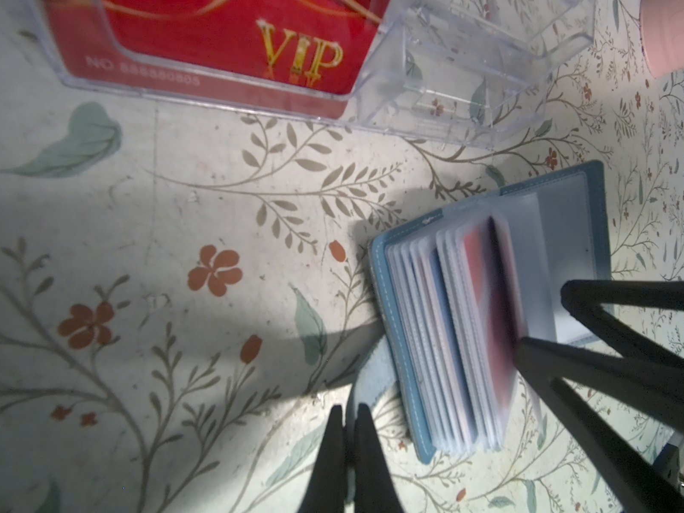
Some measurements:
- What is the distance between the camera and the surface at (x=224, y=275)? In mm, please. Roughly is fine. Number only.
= 102
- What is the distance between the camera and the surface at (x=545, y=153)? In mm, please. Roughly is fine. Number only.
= 211
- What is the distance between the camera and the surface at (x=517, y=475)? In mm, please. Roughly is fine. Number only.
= 189
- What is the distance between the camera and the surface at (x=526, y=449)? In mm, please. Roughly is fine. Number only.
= 194
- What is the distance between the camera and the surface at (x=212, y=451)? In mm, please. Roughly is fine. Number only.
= 99
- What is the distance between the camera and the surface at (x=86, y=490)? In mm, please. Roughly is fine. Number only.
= 83
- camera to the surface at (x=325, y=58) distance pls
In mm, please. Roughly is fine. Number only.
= 98
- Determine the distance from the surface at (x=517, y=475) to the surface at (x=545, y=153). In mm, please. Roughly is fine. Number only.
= 212
